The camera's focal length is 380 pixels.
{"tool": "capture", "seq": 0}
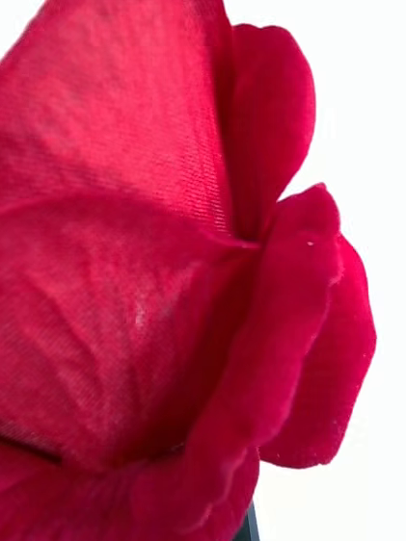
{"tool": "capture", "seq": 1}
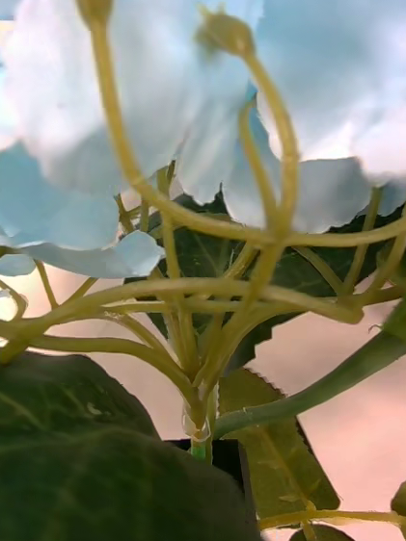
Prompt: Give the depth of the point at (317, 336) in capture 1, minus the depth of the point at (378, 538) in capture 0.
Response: -187 millimetres.

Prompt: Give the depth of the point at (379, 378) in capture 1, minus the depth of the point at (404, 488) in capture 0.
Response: -174 millimetres.

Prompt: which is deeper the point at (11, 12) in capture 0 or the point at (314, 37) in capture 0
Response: The point at (314, 37) in capture 0.

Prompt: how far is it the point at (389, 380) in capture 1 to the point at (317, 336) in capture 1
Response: 29 millimetres.

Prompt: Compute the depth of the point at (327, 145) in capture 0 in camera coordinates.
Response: 332 millimetres.

